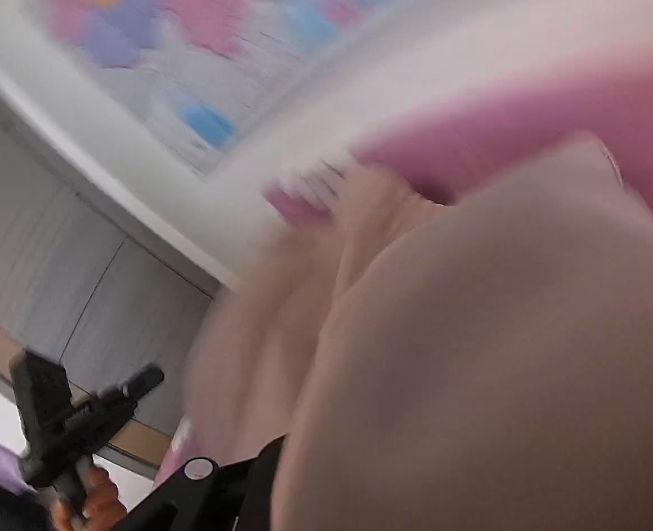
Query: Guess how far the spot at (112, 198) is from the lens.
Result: 110.7cm
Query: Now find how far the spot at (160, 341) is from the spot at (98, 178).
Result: 67.0cm
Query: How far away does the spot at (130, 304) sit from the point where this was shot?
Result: 117.8cm
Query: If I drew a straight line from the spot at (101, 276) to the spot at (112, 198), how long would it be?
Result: 29.1cm
